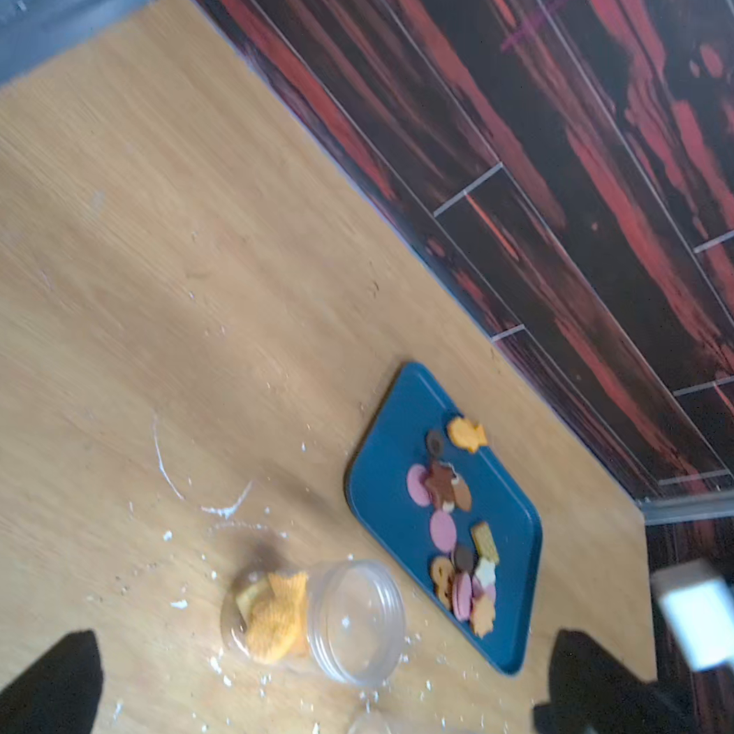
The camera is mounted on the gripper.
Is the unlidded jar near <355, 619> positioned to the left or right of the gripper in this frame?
The unlidded jar near <355, 619>? right.
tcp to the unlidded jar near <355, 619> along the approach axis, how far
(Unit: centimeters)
12.9 cm or so.
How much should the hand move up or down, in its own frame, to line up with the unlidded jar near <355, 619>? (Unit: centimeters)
You'd move 15.2 cm down.
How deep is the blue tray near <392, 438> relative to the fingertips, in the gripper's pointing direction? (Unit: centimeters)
38.3 cm forward.
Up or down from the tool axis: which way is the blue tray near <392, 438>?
Move down.
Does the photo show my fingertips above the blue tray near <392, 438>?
No.
